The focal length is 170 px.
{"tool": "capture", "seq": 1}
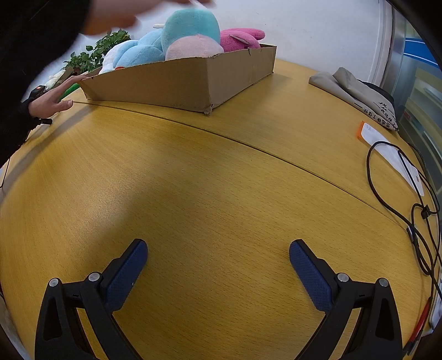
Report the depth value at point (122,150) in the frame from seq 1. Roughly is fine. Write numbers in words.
nineteen centimetres
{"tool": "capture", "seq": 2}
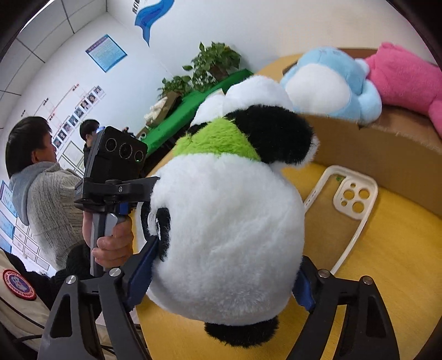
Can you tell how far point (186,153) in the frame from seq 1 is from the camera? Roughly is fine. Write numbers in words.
nineteen centimetres
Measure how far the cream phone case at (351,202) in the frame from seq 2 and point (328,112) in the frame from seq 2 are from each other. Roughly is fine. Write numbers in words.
eleven centimetres
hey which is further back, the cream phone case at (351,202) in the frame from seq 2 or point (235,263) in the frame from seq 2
the cream phone case at (351,202) in the frame from seq 2
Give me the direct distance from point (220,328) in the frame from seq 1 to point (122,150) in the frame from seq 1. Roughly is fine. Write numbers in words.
twenty-two centimetres
